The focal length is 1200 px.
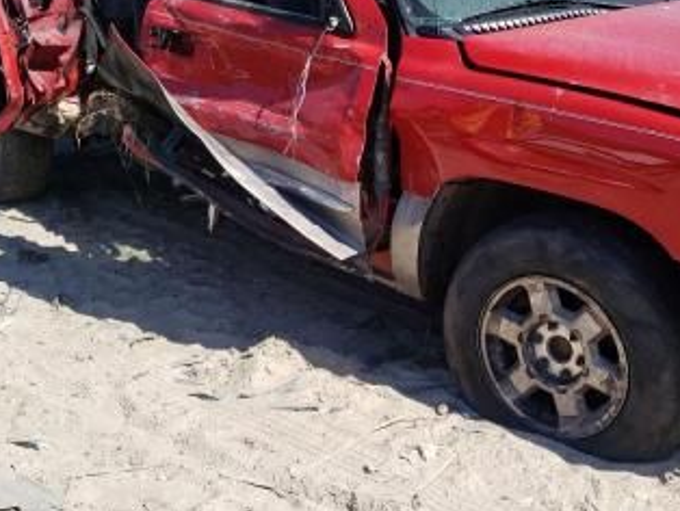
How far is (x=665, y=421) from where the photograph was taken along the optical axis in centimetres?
355

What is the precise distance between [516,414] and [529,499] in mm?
393

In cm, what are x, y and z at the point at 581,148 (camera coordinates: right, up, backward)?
(71, 31, -348)

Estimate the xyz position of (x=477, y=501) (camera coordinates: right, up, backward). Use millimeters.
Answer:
(418, -743, -3678)

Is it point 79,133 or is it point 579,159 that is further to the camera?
point 79,133

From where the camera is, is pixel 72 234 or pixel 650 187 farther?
pixel 72 234

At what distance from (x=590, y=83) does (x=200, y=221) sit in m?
3.38

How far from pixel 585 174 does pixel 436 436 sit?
3.59 feet

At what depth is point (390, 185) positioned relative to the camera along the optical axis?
420 centimetres

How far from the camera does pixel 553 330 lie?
3754 mm

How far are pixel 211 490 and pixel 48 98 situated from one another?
102 inches

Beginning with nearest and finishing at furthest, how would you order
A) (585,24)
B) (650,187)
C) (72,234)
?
1. (650,187)
2. (585,24)
3. (72,234)

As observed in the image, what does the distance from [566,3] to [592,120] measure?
90cm

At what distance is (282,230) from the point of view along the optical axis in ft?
15.3

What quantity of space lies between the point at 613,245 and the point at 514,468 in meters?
0.80

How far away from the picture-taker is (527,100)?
362 centimetres

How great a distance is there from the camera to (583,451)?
3820mm

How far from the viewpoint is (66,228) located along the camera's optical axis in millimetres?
6581

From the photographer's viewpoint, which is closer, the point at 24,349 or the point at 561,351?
the point at 561,351

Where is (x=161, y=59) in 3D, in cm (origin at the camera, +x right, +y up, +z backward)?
(-76, 84, -520)

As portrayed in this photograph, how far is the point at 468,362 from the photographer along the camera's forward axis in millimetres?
4046

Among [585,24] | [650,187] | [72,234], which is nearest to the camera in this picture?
[650,187]

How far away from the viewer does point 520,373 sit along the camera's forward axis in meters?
3.93
